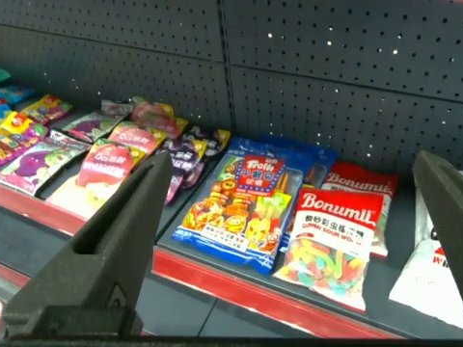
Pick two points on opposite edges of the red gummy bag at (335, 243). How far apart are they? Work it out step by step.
Actual size: about 11.6 cm
Edge pixels: (289, 233), (370, 252)
Apparent size = sqrt((370 - 289)^2 + (252 - 233)^2) = 83 px
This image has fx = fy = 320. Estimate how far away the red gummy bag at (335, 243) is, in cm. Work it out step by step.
Distance from the camera = focal length * actual size / apparent size = 320 * 11.6 / 83 = 44.7 cm
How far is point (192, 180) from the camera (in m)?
0.59
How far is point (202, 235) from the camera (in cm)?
46.8
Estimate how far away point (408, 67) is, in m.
0.48
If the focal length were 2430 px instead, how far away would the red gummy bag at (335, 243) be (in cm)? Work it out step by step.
Distance from the camera = focal length * actual size / apparent size = 2430 * 11.6 / 83 = 339.6 cm
